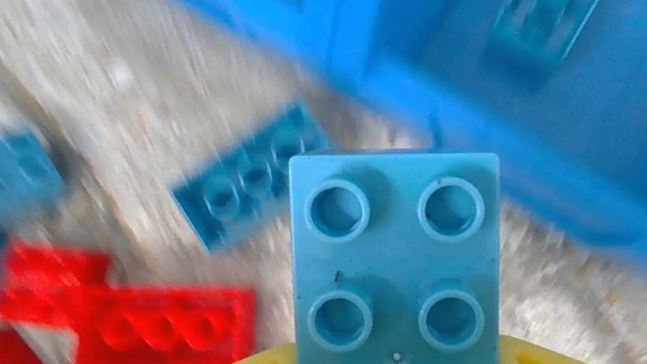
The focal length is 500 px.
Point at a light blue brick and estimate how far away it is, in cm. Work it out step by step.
Position in the image: (21, 182)
Opposite edges: (22, 132), (22, 217)
Apparent size = 217 − 132 = 85 px
Real size ≈ 3.6 cm
Distance = focal length × real size ÷ apparent size = 500 × 3.6 ÷ 85 = 21.2 cm
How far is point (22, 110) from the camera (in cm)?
23.0
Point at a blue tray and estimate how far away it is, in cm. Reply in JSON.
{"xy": [625, 83], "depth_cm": 21.5}
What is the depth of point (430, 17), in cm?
20.1
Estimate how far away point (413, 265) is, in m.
0.073
